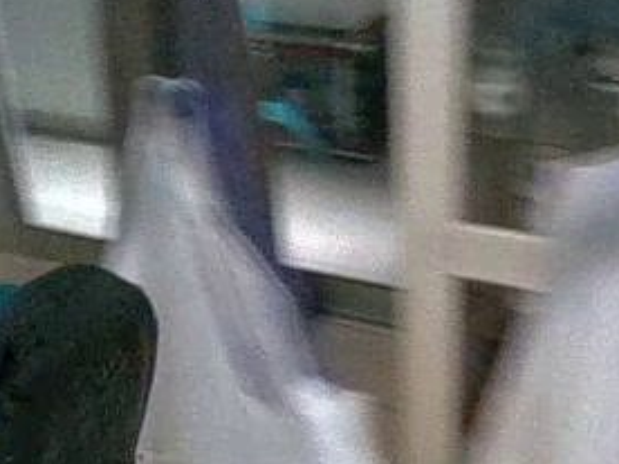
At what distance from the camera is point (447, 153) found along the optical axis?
88.4cm

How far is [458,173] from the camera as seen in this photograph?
35.02 inches

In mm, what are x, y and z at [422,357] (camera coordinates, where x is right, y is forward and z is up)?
(129, 1013, -142)

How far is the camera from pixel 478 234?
0.913m

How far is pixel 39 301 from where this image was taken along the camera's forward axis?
0.298ft

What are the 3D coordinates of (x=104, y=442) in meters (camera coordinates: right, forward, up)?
(-0.018, 0.080, -0.018)

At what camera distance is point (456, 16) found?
0.819 m

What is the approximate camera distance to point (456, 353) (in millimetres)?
995

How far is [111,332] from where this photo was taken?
88mm

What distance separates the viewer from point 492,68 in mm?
858

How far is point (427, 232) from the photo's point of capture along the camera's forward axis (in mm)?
934
